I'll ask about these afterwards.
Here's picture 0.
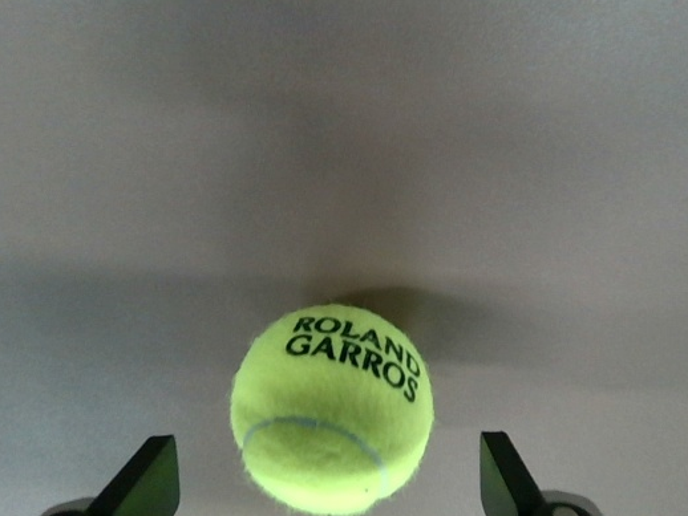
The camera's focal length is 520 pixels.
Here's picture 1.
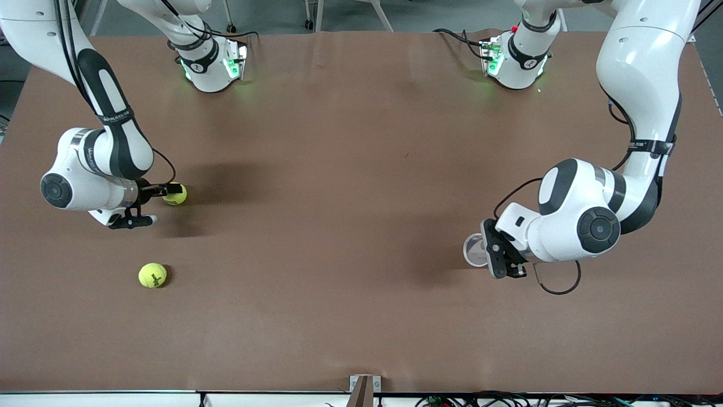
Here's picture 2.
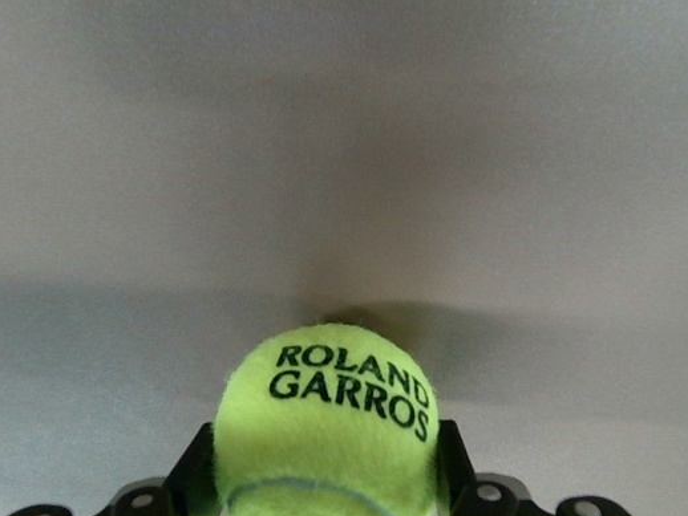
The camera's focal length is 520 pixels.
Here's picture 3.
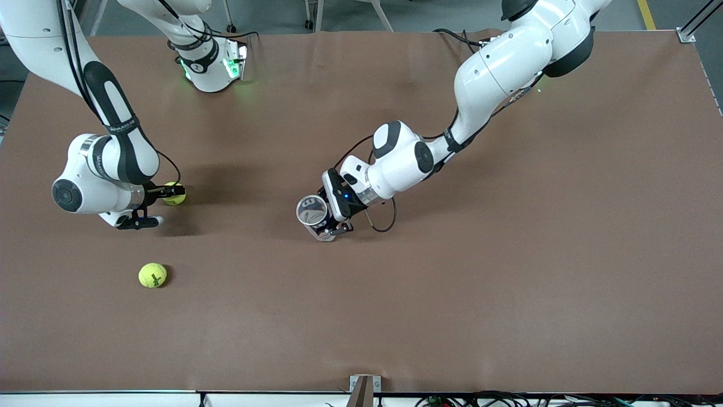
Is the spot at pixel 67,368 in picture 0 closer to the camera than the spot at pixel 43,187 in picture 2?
no

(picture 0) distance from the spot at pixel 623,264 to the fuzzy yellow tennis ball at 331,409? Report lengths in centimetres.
approx. 10.8 cm

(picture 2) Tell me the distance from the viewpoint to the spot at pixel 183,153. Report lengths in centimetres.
approx. 14.4 cm

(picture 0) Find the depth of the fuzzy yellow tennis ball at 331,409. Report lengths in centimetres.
approx. 14.4 cm

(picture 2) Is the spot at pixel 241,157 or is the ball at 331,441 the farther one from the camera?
the spot at pixel 241,157

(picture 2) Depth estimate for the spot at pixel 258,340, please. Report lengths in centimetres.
approx. 17.3 cm

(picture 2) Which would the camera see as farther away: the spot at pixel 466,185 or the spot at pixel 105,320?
the spot at pixel 105,320

